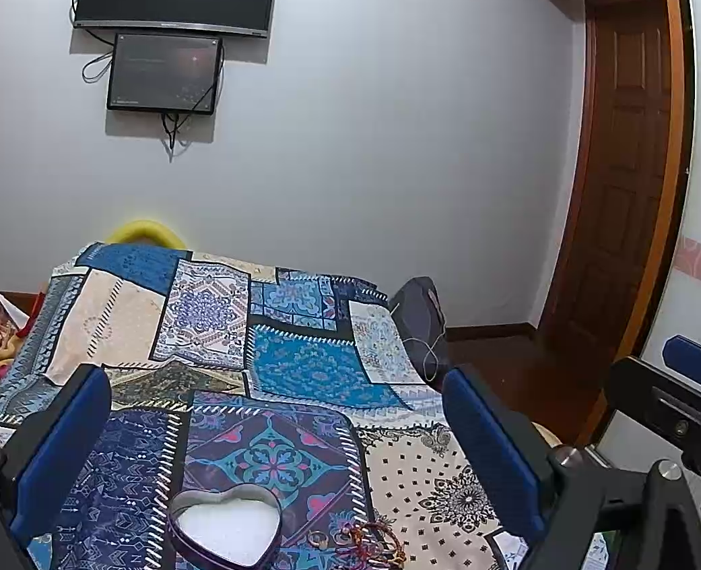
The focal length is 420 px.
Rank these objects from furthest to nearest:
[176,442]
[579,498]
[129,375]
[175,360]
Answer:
[175,360] > [129,375] > [176,442] > [579,498]

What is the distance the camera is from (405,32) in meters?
1.516

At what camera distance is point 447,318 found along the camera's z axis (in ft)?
6.997

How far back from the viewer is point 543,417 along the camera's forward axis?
5.465 feet

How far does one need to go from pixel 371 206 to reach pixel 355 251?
20.7 centimetres

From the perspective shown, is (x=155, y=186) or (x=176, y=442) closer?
(x=176, y=442)

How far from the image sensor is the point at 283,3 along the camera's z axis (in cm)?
131.4

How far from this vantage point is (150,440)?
0.394 meters

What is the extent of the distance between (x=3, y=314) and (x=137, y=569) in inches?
35.03

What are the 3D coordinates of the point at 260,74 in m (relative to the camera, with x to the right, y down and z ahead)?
(-0.319, -0.794, 1.390)

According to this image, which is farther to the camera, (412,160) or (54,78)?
(412,160)

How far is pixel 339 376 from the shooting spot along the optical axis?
76.0 centimetres

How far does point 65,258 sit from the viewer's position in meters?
1.362

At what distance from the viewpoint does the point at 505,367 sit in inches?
79.74

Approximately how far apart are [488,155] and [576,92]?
78.4 centimetres

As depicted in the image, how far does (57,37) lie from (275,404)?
1.541 metres

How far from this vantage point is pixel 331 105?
5.015 feet

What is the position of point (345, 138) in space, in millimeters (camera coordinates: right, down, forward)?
(-10, -587, 1597)

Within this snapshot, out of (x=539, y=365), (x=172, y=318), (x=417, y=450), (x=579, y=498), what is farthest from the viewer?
(x=539, y=365)

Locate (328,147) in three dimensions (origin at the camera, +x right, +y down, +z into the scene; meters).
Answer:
(-0.077, -0.545, 1.589)

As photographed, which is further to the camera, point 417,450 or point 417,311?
point 417,311

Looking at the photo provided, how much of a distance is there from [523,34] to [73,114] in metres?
2.124

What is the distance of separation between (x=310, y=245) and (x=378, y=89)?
2.338ft
